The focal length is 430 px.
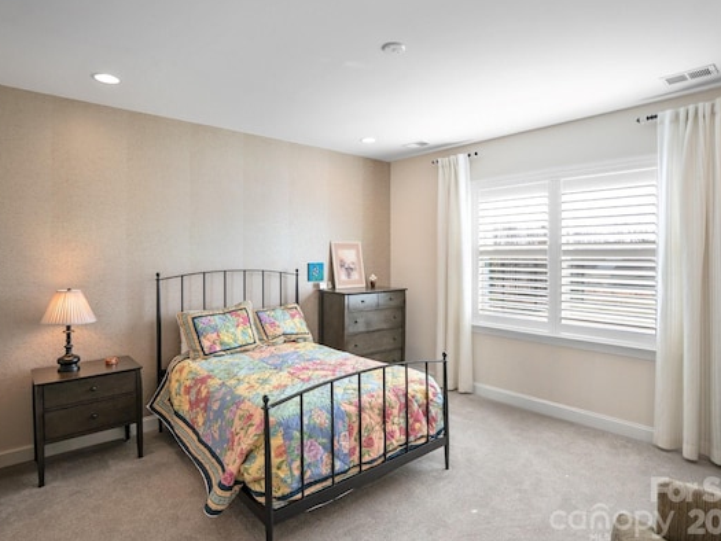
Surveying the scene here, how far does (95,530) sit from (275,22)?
292cm

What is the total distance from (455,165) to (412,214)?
2.81 ft

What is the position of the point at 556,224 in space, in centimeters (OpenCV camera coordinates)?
(184, -43, 406)

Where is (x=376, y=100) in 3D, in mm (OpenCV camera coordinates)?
(127, -1334, 3361)

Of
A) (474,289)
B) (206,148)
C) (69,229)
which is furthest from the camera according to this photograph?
(474,289)

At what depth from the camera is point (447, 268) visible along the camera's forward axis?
4.82 metres

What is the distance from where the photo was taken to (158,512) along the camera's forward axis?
2.53 metres

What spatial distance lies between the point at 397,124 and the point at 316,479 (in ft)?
9.94

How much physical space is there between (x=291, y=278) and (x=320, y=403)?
7.56 feet

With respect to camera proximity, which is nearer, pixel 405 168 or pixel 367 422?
pixel 367 422

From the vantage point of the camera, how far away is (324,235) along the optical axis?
493cm

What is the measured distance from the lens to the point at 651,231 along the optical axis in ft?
11.5

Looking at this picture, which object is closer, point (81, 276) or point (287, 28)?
point (287, 28)

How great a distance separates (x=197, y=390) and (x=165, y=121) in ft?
7.73

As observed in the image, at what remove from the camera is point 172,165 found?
12.4ft

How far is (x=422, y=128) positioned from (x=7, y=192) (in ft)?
11.2

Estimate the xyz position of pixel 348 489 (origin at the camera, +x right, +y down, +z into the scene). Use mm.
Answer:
(-72, 1247, 2463)

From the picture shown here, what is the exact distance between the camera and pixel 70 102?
327cm

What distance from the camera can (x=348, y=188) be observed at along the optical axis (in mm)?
5141

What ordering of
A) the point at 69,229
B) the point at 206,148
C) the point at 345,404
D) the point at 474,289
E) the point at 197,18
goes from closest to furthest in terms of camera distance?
1. the point at 197,18
2. the point at 345,404
3. the point at 69,229
4. the point at 206,148
5. the point at 474,289

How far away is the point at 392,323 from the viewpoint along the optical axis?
4.95m

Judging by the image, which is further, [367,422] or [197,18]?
[367,422]

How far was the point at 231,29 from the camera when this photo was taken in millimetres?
2285
